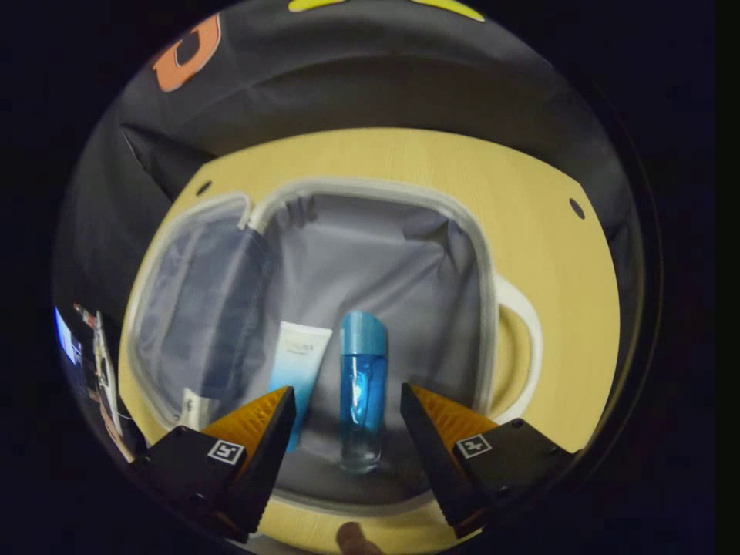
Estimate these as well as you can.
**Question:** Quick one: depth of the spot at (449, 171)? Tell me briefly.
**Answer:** I'd say 35.9 cm.

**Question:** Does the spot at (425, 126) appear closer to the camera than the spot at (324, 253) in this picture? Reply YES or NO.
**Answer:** NO.

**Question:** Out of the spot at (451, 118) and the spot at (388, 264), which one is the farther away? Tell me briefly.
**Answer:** I think the spot at (451, 118).

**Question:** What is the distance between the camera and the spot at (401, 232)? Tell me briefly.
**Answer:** I'd say 27.1 cm.

